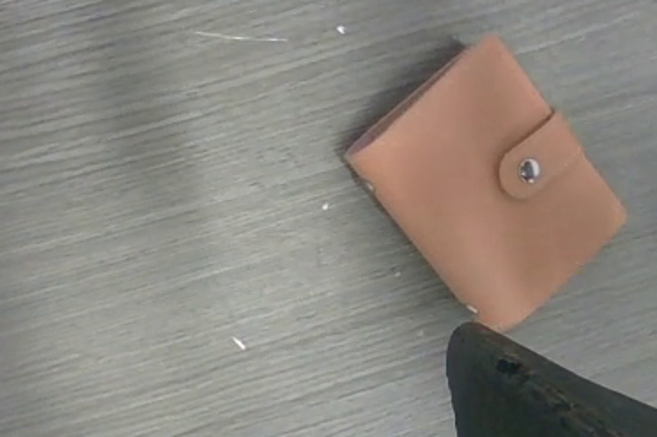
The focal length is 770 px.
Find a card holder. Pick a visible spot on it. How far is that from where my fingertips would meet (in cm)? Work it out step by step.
Where the fingertips would meet: at (215, 328), depth ≈ 14.9 cm
Card holder: at (470, 161), depth ≈ 30.6 cm
Ahead = object depth - fingertip depth = 30.6 - 14.9 = 15.7 cm
Right of the fingertips ≈ 9.9 cm
Down from the fingertips ≈ -4.8 cm
Distance = √(ahead² + right² + down²) = √(15.7² + 9.9² + (-4.8)²) = 19.2 cm
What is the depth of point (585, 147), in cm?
33.6
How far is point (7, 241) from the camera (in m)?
0.309
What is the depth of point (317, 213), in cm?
32.5
